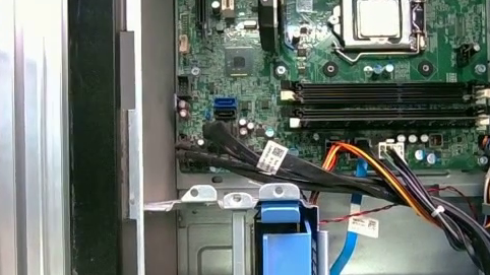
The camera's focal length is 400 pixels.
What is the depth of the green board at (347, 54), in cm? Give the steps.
Physical size ≈ 24.2 cm
Edges: (178, 54), (486, 54)
Size in pixels = 486 − 178 = 308 px
Distance = focal length × physical size ÷ size in pixels = 400 × 24.2 ÷ 308 = 31.4 cm
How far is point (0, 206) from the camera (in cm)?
32.8
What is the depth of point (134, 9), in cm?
16.2
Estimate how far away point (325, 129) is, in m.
0.307
